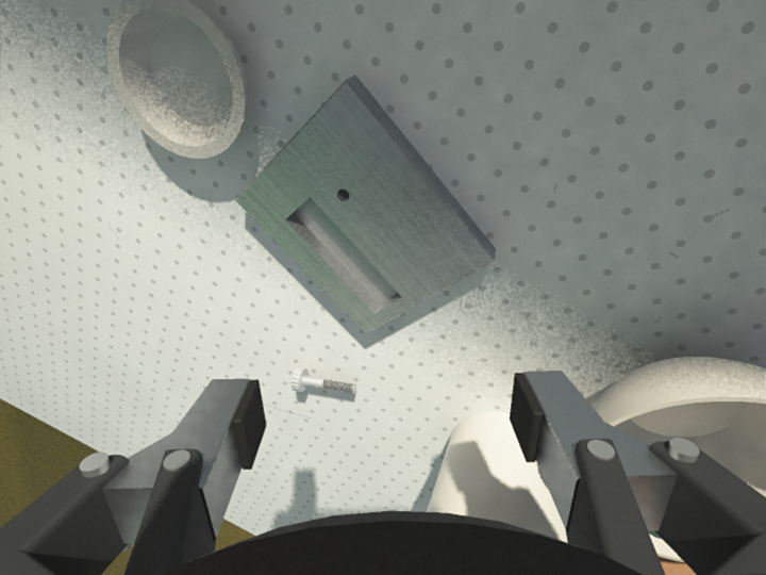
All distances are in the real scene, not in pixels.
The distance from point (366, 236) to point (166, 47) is 9.4 centimeters.
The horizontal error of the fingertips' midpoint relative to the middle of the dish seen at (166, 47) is 10.8 centimeters.
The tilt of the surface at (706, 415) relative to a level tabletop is 0 deg.
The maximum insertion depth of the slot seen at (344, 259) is 0.7 centimeters.
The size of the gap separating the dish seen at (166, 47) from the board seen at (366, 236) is 1.3 centimeters.
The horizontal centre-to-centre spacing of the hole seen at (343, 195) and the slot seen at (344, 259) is 2.6 centimeters.
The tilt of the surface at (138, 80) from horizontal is 63 deg.
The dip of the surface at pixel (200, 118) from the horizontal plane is 0 deg.
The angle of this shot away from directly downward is 37 deg.
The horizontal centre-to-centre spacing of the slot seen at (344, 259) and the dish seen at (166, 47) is 8.2 centimeters.
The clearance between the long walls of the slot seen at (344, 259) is 1.6 centimeters.
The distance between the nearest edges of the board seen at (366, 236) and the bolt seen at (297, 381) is 3.7 centimeters.
